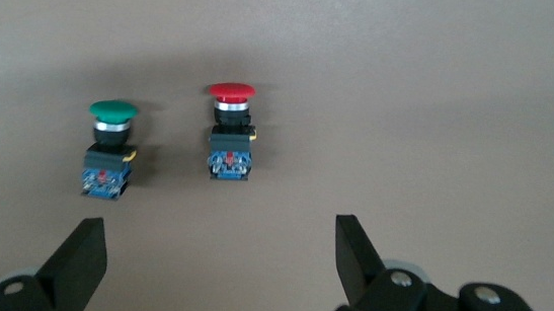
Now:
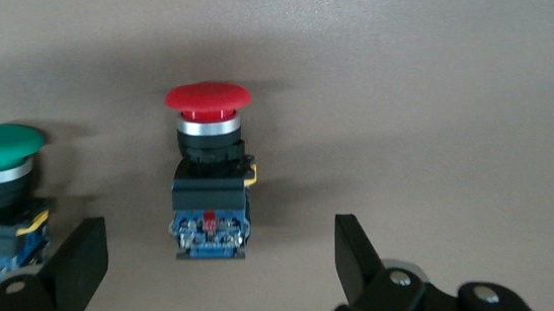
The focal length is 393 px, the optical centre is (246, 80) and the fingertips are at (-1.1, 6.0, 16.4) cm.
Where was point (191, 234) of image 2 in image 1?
[219, 165]
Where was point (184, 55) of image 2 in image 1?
[219, 65]
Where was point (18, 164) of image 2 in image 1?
[124, 122]
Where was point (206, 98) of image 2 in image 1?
[231, 91]
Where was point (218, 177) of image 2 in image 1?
[235, 134]
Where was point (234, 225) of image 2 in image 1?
[243, 161]
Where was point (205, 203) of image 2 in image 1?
[227, 148]
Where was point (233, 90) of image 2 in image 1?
[246, 87]
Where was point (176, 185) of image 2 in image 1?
[212, 137]
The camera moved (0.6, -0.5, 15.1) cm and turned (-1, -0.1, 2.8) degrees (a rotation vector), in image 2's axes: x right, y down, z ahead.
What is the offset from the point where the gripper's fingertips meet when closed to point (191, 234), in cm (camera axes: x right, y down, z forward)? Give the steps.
In image 1: (219, 165)
Lens distortion: small
Corrected for the turn = (219, 165) rotated by (1, 0.1, -2.8) degrees = (224, 159)
Disparity in y = 159 − 234 = -75 px
Pixels from centre = 159 − 80 = 79 px
Depth = (focal length × move down − pixels from centre × move ahead) / disparity = (393 × (-0.5) − 79 × 15.1) / (-75) = (-196.5 − 1192.9) / (-75) = -1389.4 / (-75) = 18.5 cm
Right of the camera = (x − centre x) × depth / focal length = (191 − 246) × 18.5 / 393 = -2.6 cm
Down from the camera = (y − centre y) × depth / focal length = (234 − 80) × 18.5 / 393 = 7.2 cm
Offset = (right, down, depth) − fingertips = (-2.6, 7.2, 18.5) − (-1.1, 6.0, 16.4) = (-1.5, 1.2, 2.1) cm
Would closing now pinch that exact spot? no
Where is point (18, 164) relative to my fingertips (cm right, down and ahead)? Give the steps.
In image 1: (124, 122)
Lens distortion: small
Corrected for the turn = (124, 122) rotated by (1, 0.1, -2.8) degrees = (127, 121)
Disparity in x = 127 − 18 = 109 px
Pixels from centre = 127 − 246 = -119 px
Depth = (focal length × move right − pixels from centre × move ahead) / disparity = (393 × 0.6 − (-119) × 15.1) / 109 = (235.8 − (-1796.9)) / 109 = 2032.7 / 109 = 18.6 cm
Right of the camera = (x − centre x) × depth / focal length = (18 − 246) × 18.6 / 393 = -10.8 cm
Down from the camera = (y − centre y) × depth / focal length = (164 − 80) × 18.6 / 393 = 4.0 cm
Offset = (right, down, depth) − fingertips = (-10.8, 4.0, 18.6) − (-1.1, 6.0, 16.4) = (-9.7, -2.0, 2.2) cm
Would closing now pinch that exact spot? no
